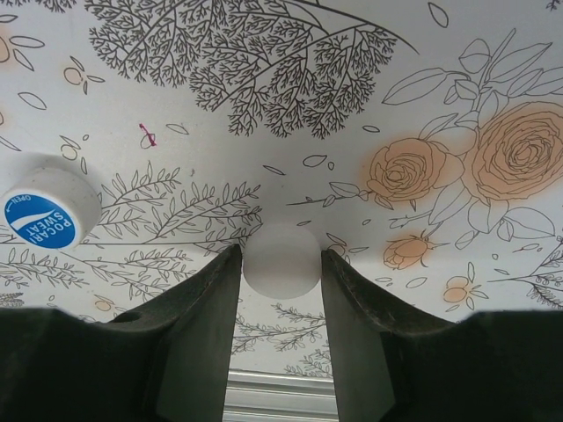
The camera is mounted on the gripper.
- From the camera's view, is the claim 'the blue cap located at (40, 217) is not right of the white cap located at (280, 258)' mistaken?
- No
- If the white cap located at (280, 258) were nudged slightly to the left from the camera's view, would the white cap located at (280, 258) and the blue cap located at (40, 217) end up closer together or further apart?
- Closer together
